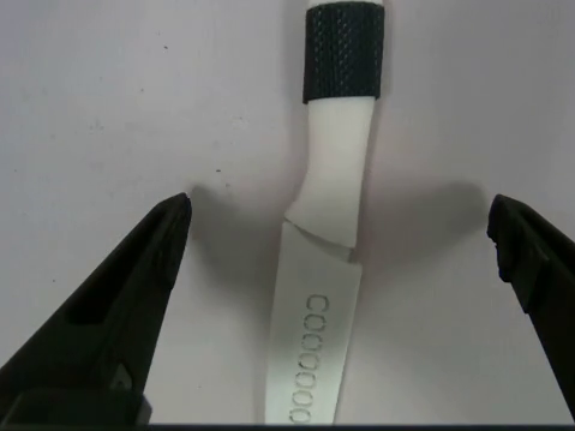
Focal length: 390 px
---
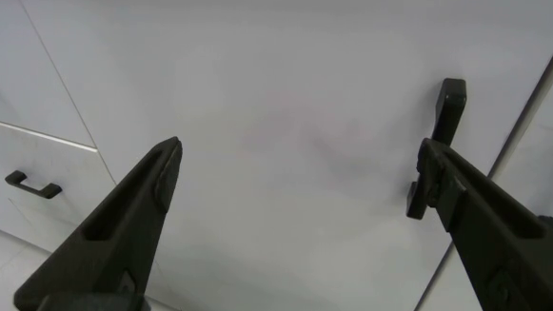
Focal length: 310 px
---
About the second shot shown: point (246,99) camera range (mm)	249
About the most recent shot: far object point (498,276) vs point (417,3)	point (417,3)
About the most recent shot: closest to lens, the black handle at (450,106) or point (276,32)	black handle at (450,106)
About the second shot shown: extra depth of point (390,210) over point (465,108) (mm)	73
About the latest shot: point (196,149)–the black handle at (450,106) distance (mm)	227
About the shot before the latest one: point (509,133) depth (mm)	128
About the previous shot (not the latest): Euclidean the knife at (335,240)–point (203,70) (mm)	69
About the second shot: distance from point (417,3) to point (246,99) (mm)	136
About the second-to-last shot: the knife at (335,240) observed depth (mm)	128
